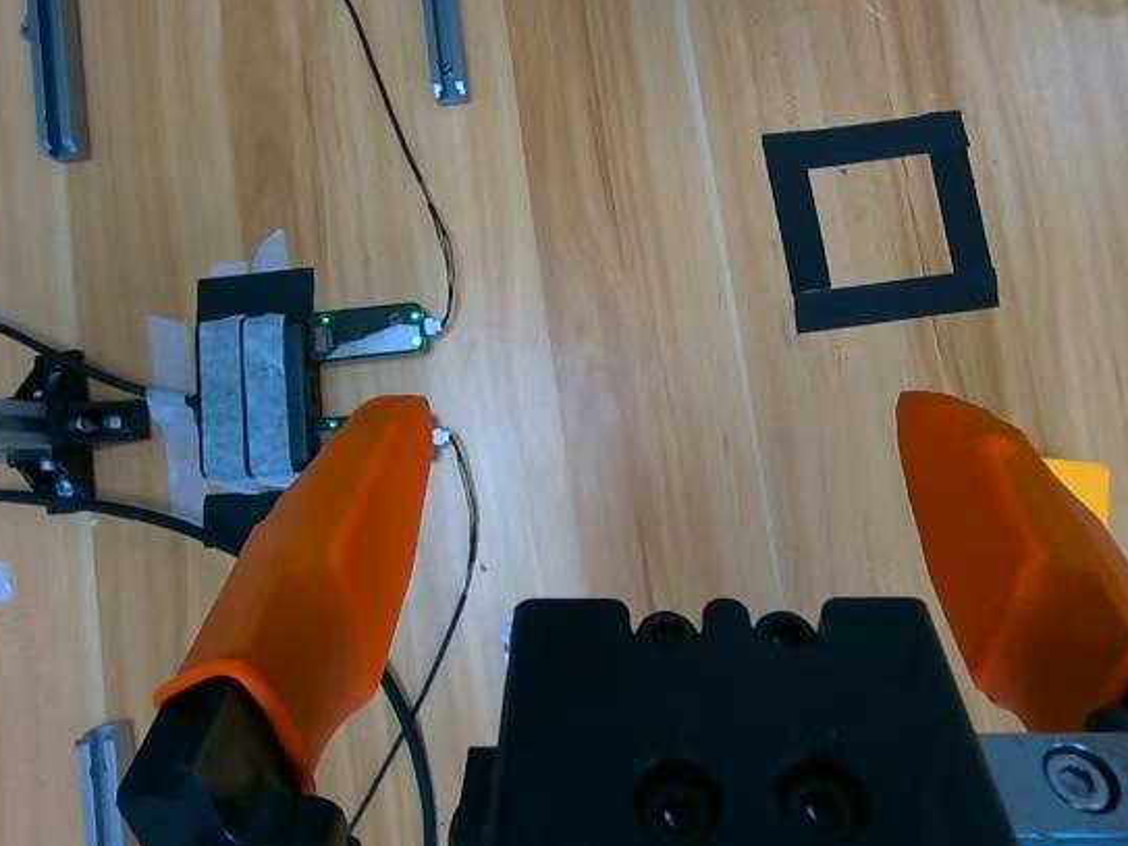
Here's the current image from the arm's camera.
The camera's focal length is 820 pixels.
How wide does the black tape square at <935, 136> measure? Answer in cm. Close to 10.1 centimeters.
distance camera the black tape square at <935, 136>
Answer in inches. It's roughly 16.1 inches from the lens.
